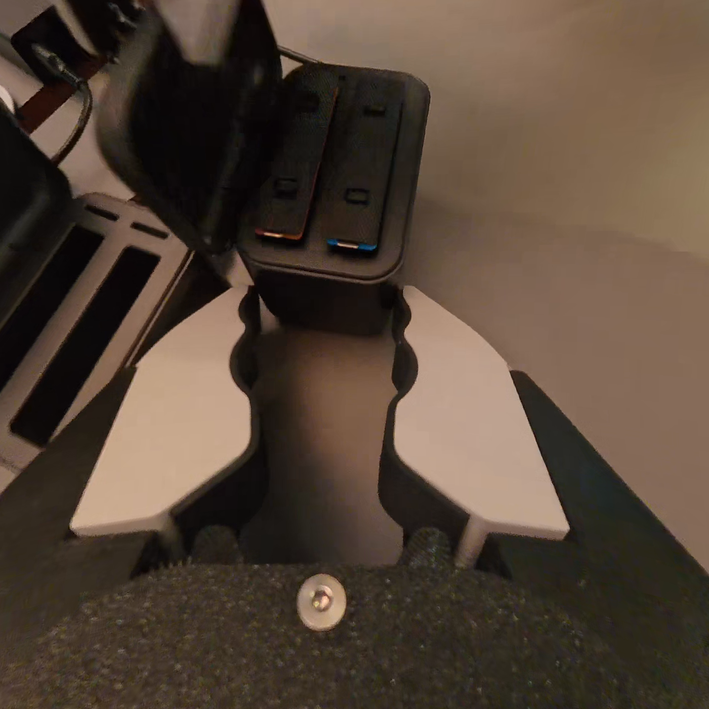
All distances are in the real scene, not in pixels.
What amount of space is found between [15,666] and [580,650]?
0.203 feet

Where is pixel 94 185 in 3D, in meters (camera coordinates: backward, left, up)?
(-0.175, 0.122, 0.079)

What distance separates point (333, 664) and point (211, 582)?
17mm

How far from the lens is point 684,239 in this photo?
0.158 m

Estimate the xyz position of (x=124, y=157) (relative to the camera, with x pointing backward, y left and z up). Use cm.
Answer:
(-7.1, 4.4, 3.8)

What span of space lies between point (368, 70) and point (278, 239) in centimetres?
6.0

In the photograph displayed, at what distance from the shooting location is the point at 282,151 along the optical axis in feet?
0.343

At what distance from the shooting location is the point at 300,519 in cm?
13.7

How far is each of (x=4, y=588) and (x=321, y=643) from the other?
0.042 metres

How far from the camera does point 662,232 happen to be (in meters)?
0.160

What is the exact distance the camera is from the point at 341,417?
0.477 ft

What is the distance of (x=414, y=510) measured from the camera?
0.074m

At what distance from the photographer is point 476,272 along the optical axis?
158mm

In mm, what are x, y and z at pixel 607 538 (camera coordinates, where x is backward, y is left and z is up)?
(-66, -37, -26)

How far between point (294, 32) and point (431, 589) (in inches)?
9.74

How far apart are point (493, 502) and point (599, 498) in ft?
0.058

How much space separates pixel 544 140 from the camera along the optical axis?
173 mm

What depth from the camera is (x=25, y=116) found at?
0.189m
